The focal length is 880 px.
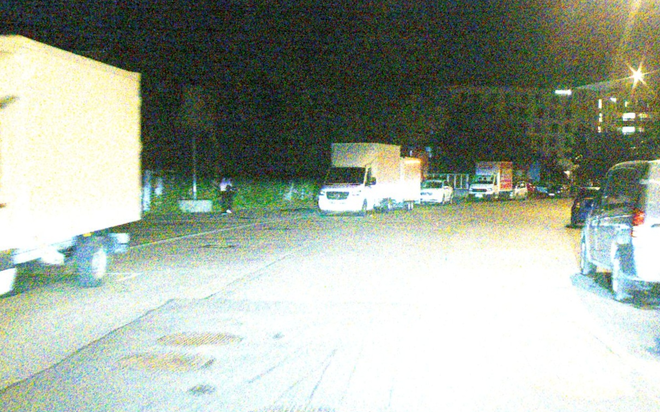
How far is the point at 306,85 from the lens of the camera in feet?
138

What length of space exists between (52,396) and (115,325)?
3.23 m

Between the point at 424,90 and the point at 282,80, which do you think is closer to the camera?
the point at 282,80

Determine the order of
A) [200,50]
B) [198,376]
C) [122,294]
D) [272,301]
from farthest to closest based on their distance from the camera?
[200,50], [122,294], [272,301], [198,376]

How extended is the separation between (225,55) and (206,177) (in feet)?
18.6

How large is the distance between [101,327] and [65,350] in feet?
4.12

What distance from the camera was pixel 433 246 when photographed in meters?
22.3

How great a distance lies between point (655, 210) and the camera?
439 inches

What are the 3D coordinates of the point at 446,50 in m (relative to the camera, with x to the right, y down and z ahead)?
(7.83, -10.00, 58.54)

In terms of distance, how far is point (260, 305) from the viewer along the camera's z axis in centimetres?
1137

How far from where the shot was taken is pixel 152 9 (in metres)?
37.1

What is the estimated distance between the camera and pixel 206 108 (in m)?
38.5

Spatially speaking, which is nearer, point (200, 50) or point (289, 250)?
point (289, 250)

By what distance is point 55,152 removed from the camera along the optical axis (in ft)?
35.5

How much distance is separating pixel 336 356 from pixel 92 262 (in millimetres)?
5531

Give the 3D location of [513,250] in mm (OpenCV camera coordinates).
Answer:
(4658, 1074, 22077)

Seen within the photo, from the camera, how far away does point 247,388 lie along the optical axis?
273 inches

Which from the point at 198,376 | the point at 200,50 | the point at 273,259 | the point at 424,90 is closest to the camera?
the point at 198,376

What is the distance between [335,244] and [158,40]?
17.7 m

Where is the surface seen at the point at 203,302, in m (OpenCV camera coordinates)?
(-1.65, 1.21, 11.78)

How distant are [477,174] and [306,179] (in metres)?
27.5

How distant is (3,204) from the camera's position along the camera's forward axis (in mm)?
9631

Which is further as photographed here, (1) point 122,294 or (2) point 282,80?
(2) point 282,80
